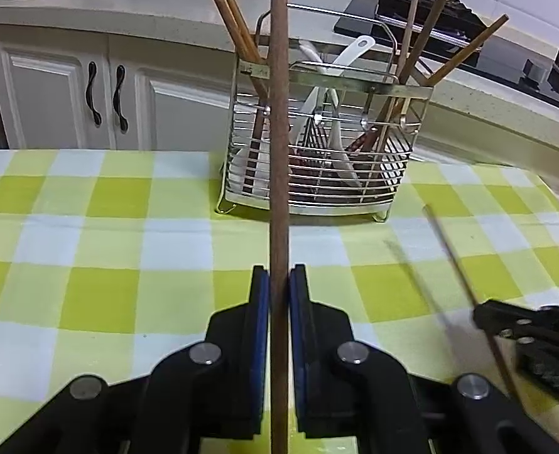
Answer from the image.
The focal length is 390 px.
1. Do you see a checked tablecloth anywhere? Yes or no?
Yes
